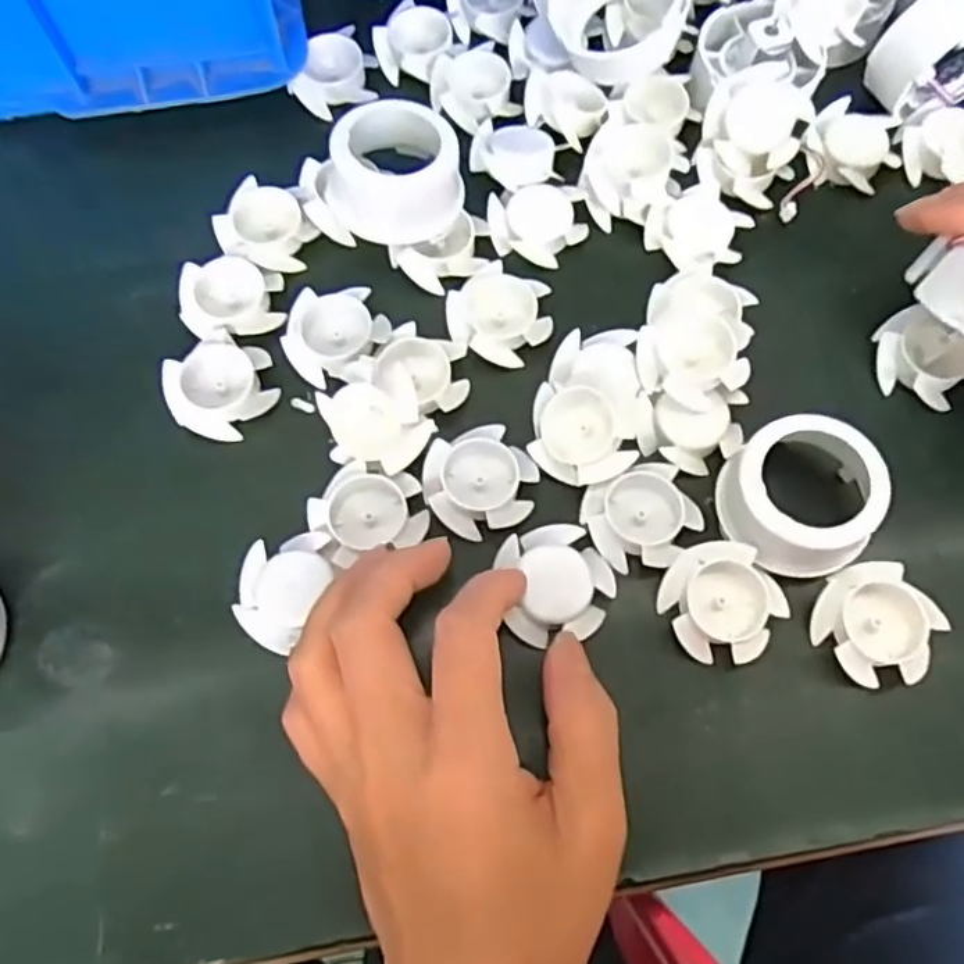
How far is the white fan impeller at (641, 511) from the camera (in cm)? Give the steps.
Endpoints: (596, 548), (687, 496)
Real span ~ 3.8 cm
Apparent span = sqrt((687 - 596)**2 + (548 - 496)**2) = 105 px
Focal length ~ 780 px
Depth = focal length * real span / apparent span = 780 * 3.8 / 105 = 28.2 cm
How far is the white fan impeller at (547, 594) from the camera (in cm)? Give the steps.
Endpoints: (544, 525), (544, 648)
Real span ~ 4.3 cm
Apparent span = 648 - 525 = 123 px
Depth = focal length * real span / apparent span = 780 * 4.3 / 123 = 27.3 cm
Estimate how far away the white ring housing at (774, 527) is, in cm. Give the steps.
Endpoints: (714, 494), (892, 494)
Real span ~ 6.1 cm
Apparent span = 892 - 714 = 178 px
Depth = focal length * real span / apparent span = 780 * 6.1 / 178 = 26.7 cm
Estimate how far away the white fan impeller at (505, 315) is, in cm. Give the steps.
Endpoints: (450, 291), (546, 341)
Real span ~ 4.3 cm
Apparent span = sqrt((546 - 450)**2 + (341 - 291)**2) = 108 px
Depth = focal length * real span / apparent span = 780 * 4.3 / 108 = 31.1 cm
